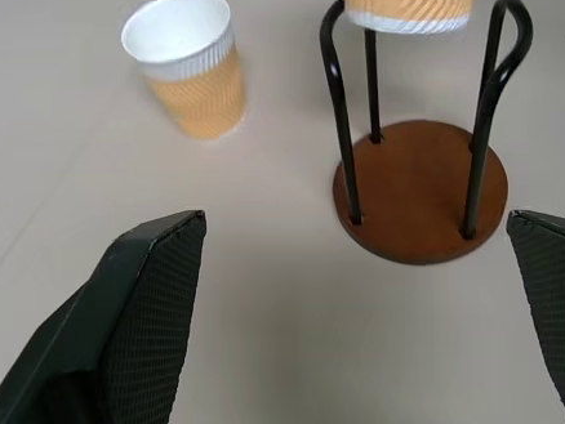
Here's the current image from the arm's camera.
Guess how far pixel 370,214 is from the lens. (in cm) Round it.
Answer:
30 centimeters.
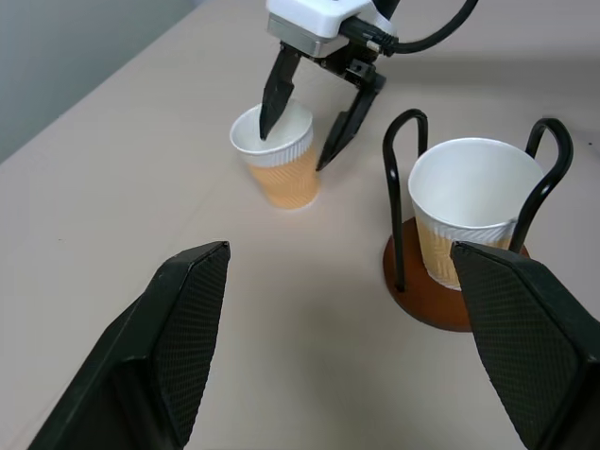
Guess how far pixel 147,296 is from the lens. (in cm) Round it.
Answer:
7 centimeters.
